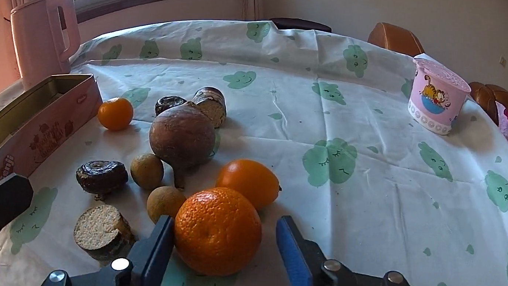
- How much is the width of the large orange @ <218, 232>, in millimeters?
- 43 mm
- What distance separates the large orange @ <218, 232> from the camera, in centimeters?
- 10.0 cm
